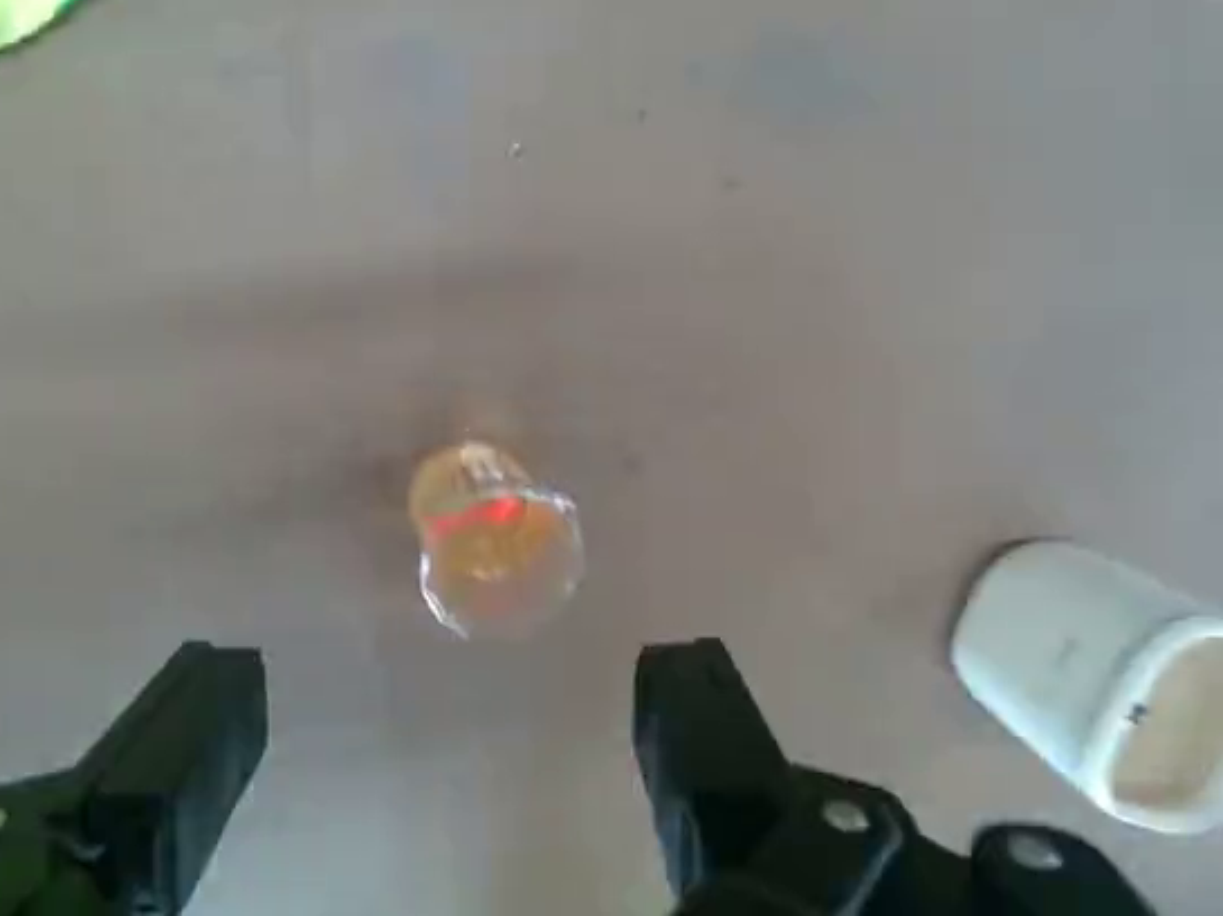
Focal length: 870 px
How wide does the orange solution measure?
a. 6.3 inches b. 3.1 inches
b
